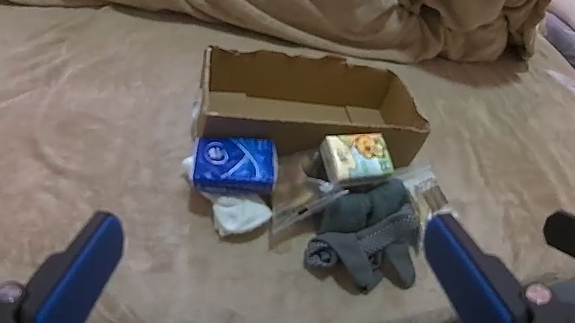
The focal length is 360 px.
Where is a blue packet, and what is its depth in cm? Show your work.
Pixel: (236, 167)
Edge pixels: (193, 165), (277, 166)
Size in the image = sqrt((277 - 193)**2 + (166 - 165)**2) = 84 px
Actual size ~ 7.4 cm
Depth = focal length * actual size / size in the image = 360 * 7.4 / 84 = 31.7 cm
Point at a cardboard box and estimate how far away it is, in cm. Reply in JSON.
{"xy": [295, 100], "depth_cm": 47.6}
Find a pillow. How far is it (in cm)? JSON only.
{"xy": [573, 47], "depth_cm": 102.3}
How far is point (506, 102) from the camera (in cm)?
63.3
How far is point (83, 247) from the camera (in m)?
0.089
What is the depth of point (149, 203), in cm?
32.7
